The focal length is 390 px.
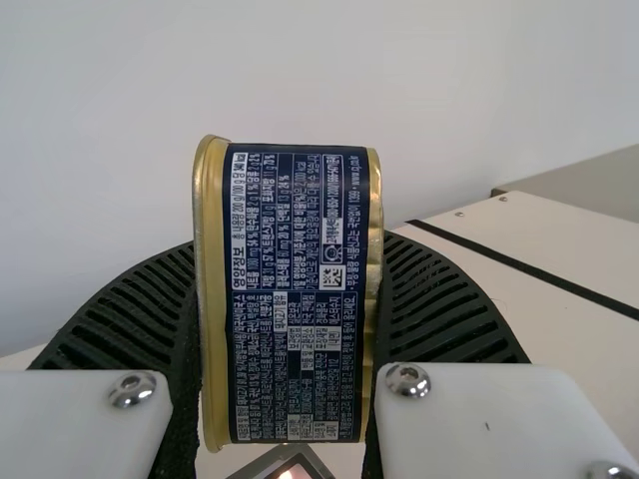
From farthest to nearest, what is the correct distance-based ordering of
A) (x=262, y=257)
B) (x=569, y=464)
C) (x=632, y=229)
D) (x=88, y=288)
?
(x=632, y=229) > (x=88, y=288) > (x=262, y=257) > (x=569, y=464)

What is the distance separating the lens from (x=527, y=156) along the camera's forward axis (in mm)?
772

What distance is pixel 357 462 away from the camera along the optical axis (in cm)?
25.0

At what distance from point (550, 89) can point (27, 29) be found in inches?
31.44

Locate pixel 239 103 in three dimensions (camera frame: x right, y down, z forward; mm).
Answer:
(-89, -144, 430)

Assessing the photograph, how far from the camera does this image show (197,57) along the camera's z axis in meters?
0.394

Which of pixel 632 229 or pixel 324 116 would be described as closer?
pixel 324 116

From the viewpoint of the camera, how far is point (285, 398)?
0.341 feet

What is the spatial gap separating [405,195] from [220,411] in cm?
55.8

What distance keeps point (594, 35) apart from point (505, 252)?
55.3cm

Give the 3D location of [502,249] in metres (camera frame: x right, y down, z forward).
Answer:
(0.242, 0.022, 0.513)

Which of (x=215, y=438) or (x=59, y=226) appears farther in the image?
(x=59, y=226)

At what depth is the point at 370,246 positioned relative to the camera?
0.099 metres

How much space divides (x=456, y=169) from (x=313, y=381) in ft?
2.088

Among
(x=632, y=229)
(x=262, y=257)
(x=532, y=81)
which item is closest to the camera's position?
(x=262, y=257)

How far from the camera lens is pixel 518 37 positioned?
2.076 ft

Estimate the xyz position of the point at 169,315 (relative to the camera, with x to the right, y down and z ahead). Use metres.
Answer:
(-0.036, 0.020, 0.093)

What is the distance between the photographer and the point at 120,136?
372mm

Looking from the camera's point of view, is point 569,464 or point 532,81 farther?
point 532,81

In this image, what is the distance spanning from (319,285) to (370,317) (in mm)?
16

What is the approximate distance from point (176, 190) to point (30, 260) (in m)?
0.147

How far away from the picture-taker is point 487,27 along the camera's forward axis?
59.5 centimetres

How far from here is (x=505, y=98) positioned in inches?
26.27
